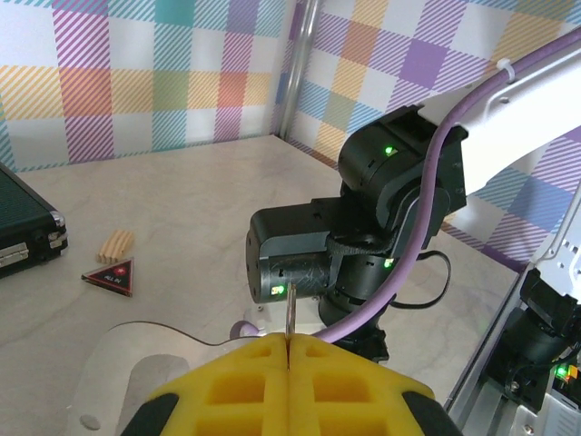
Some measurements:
distance from camera to the surface at column 217, row 134 (inches)? Answer: 37.0 inches
How far back from the lens is the surface at column 69, row 196 (inches)? Answer: 23.0 inches
How much more depth does the surface at column 160, row 221 have than the surface at column 260, row 278 (inches)? Answer: 13.4 inches
What's the z-distance of the surface at column 28, row 46 from the camera (inches)? Answer: 22.0 inches
